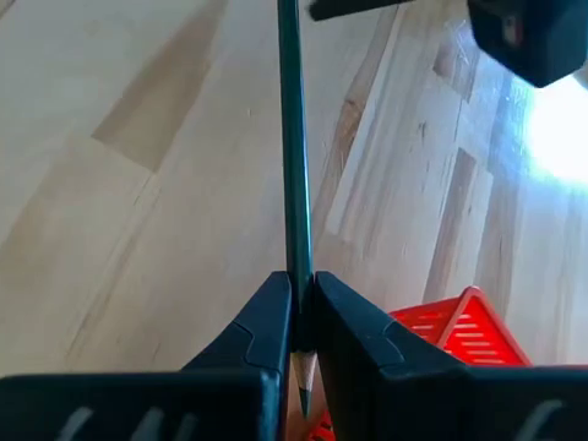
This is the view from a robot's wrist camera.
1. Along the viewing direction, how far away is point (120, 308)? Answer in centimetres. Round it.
16
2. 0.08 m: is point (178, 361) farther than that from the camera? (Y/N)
Y
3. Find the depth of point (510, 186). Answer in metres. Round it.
0.33
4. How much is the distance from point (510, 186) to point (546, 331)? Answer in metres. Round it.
0.12
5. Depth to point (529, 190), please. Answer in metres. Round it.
0.34
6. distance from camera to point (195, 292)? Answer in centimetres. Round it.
18
